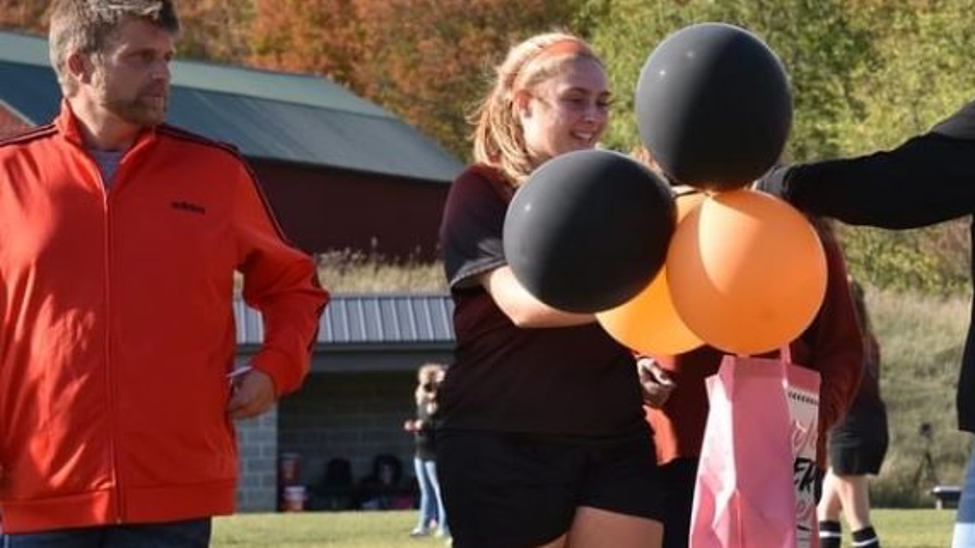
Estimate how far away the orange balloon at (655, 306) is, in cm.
480.9
